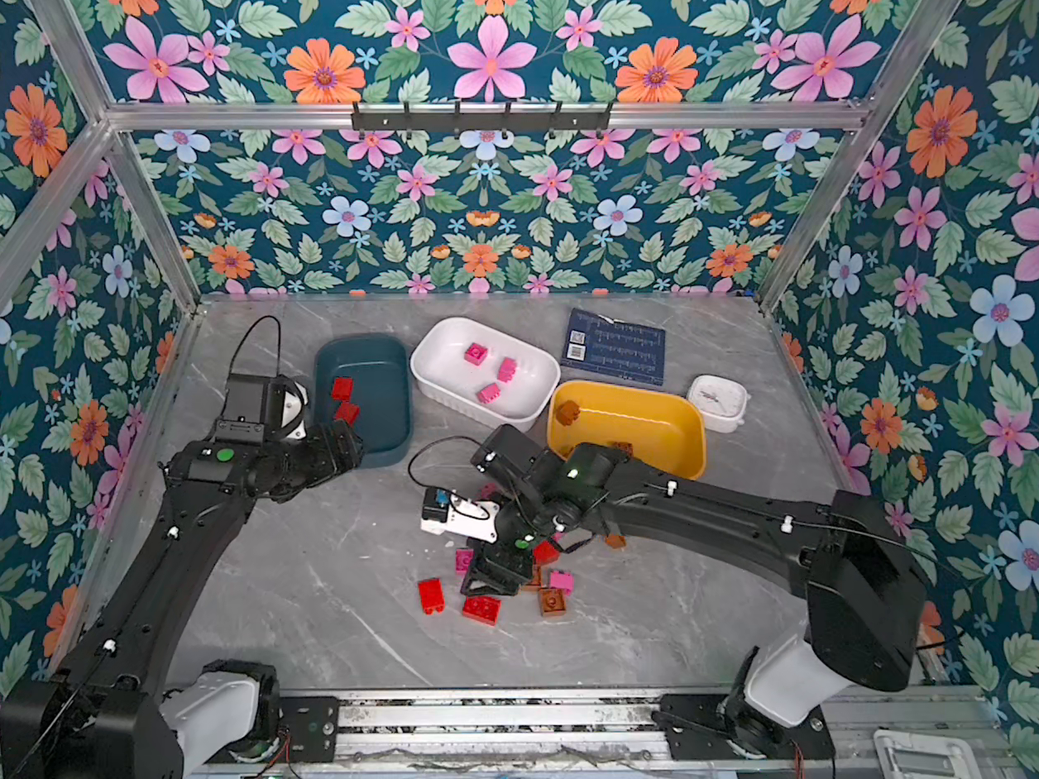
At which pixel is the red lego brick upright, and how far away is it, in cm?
(431, 591), 85.4 cm
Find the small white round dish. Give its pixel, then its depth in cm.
(722, 402), 102.4 cm
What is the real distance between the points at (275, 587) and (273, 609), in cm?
3.1
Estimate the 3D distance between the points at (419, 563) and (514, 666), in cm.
19.0
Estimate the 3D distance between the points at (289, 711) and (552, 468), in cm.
46.5
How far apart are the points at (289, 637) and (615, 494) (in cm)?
52.5
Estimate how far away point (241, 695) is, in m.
0.615
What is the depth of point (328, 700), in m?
0.793
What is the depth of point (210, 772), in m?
0.728
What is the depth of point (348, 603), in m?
0.857
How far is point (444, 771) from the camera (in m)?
0.726
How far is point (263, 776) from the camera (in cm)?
72.1
